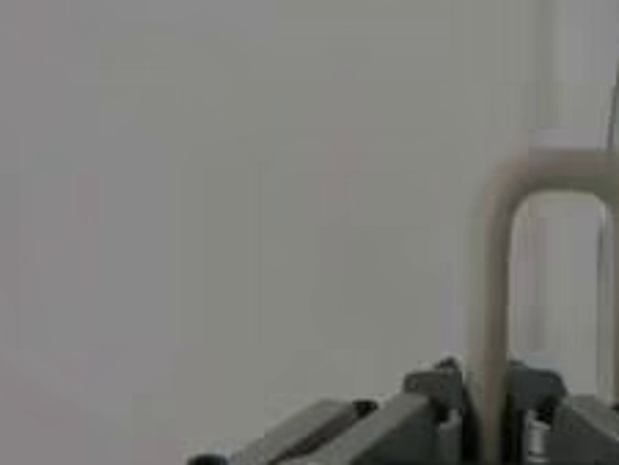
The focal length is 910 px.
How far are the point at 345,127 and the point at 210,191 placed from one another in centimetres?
8.4

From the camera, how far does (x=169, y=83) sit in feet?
1.692

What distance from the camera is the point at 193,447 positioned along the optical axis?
547mm

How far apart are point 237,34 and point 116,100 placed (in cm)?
7.5

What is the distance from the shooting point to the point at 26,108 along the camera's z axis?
51.3 centimetres

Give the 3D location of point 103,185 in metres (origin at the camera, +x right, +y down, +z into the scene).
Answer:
(-0.111, -0.027, 0.521)

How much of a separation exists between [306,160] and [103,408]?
0.179 metres

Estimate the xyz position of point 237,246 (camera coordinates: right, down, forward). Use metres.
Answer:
(-0.039, 0.007, 0.531)

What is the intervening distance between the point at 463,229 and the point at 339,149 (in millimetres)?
89

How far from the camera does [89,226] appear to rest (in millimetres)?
524

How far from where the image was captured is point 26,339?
0.530m

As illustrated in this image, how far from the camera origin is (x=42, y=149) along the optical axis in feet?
1.694

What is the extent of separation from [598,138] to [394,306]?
16.0 cm

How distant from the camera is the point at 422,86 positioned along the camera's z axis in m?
0.525

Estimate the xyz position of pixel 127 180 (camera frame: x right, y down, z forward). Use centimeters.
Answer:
(-9.8, -3.0, 52.2)

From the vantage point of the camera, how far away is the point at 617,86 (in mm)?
419

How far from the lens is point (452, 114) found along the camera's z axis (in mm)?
528
